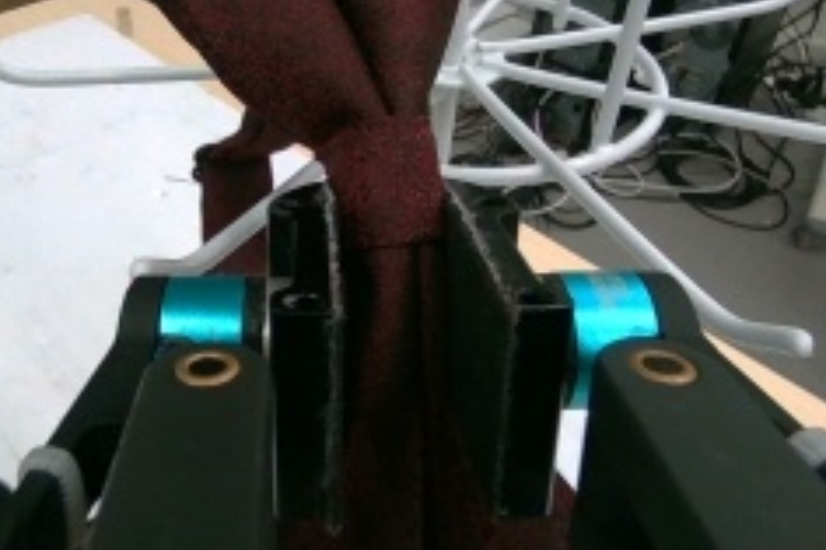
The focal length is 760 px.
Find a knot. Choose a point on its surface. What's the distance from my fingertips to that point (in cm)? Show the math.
Where the fingertips would meet: pixel (367, 278), depth ≈ 11.2 cm
Knot: pixel (376, 159), depth ≈ 9.9 cm
Forward = object depth - fingertip depth = 9.9 - 11.2 = -1.3 cm
Right of the fingertips ≈ 0.0 cm
Down from the fingertips ≈ -1.6 cm
Distance = √(forward² + right² + down²) = √((-1.3)² + 0.0² + (-1.6)²) = 2.1 cm
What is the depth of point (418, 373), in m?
0.098
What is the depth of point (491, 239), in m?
0.090
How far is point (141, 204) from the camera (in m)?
0.466
